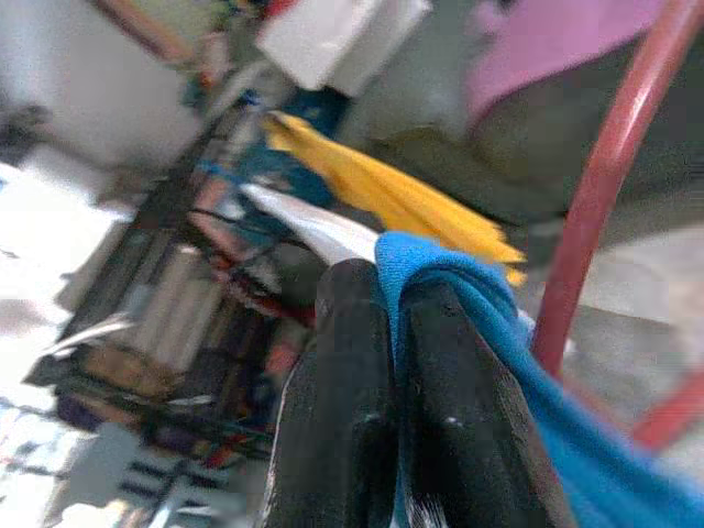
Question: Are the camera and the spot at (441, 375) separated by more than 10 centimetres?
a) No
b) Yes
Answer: a

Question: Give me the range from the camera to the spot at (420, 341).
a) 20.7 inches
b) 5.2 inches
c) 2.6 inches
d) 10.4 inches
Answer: c

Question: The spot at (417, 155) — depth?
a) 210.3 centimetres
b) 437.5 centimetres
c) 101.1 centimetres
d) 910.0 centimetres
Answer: c

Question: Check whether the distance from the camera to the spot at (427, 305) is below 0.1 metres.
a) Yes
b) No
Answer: a

